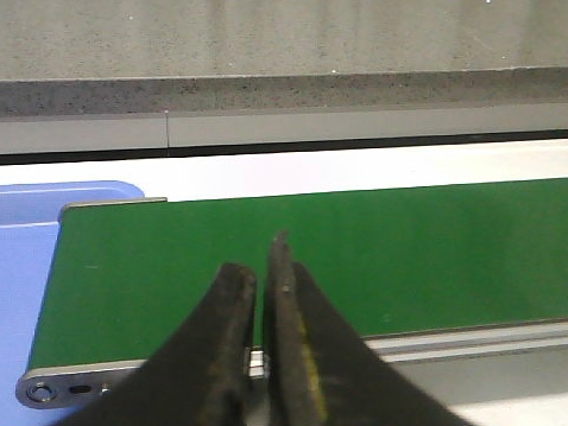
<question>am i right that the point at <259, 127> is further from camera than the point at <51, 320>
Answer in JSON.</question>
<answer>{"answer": true}</answer>
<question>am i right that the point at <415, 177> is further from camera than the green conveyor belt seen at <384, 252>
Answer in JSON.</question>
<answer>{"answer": true}</answer>
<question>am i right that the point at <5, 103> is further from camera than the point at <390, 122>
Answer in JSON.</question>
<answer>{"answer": false}</answer>
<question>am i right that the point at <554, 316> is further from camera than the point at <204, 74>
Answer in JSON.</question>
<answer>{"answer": false}</answer>
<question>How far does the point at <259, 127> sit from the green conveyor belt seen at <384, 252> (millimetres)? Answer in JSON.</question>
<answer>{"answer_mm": 261}</answer>
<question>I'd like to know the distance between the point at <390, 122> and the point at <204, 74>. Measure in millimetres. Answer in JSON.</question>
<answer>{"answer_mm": 213}</answer>
